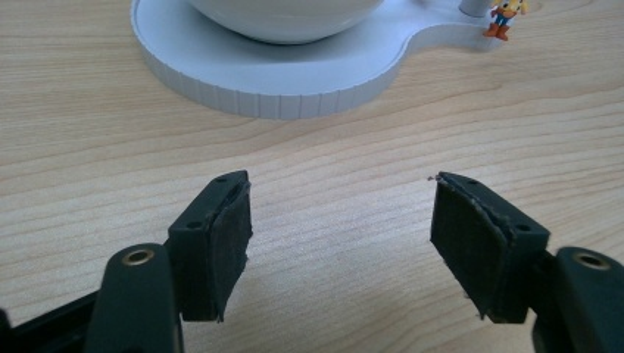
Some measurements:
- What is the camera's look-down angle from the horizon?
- 54 deg
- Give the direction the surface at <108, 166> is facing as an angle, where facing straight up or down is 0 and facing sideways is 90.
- 0 deg
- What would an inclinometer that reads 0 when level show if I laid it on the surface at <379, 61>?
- 1 deg
